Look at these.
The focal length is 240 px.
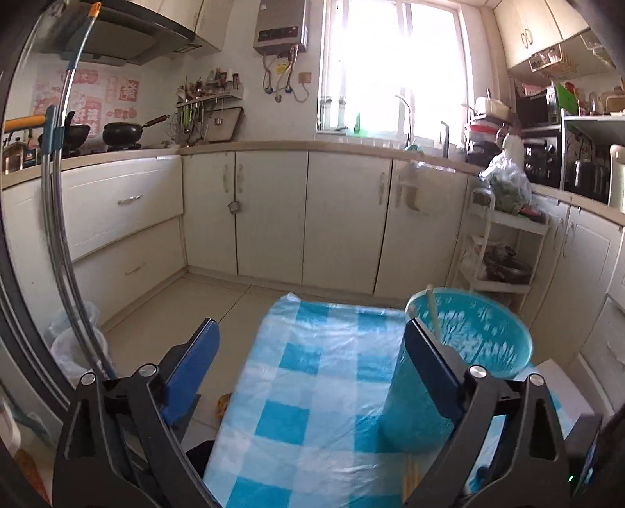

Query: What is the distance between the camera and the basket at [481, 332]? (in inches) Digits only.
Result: 8
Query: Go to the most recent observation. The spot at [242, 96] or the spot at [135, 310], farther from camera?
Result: spot at [242, 96]
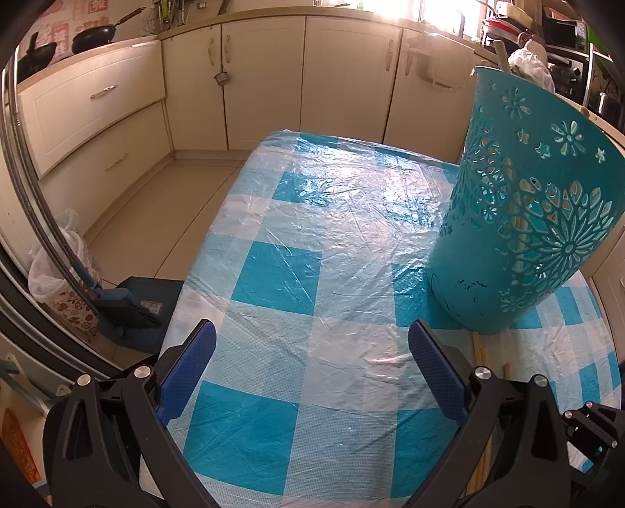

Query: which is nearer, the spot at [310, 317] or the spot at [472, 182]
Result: spot at [472, 182]
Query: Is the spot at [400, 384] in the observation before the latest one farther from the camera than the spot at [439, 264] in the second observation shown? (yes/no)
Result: yes
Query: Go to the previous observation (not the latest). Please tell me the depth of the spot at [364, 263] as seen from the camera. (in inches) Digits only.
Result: 44
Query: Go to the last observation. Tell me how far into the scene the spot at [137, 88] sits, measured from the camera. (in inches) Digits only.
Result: 26
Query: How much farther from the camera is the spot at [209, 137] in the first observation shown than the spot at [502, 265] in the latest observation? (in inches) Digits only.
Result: 52
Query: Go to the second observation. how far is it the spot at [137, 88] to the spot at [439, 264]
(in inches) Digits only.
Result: 48
